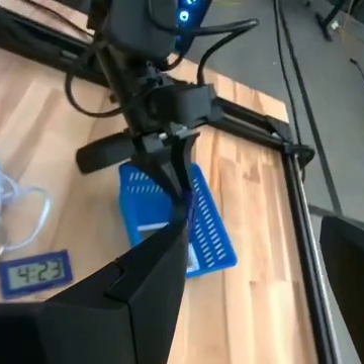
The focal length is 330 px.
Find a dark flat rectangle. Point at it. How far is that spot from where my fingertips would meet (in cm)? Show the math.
Where the fingertips would meet: pixel (264, 237), depth ≈ 10.9 cm
Dark flat rectangle: pixel (35, 272), depth ≈ 32.7 cm
Ahead = object depth − fingertip depth = 32.7 − 10.9 = 21.8 cm
Right of the fingertips ≈ -20.7 cm
Down from the fingertips ≈ 7.3 cm
Distance = √(ahead² + right² + down²) = √(21.8² + (-20.7)² + 7.3²) = 30.9 cm
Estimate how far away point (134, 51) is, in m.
0.288
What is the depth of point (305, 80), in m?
3.103
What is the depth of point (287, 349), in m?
0.426
